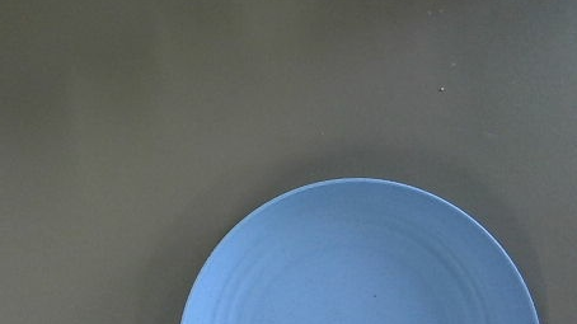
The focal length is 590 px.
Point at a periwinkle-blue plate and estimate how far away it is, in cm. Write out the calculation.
Location: (362, 310)
Opposite edges: (186, 303), (534, 303)
Size in pixels = 534 - 186 = 348 px
True size ≈ 21.9 cm
Depth = focal length × true size / size in pixels = 590 × 21.9 / 348 = 37.1 cm
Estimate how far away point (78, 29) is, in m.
0.405
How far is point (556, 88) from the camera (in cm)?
39.7
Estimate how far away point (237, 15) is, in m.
0.404
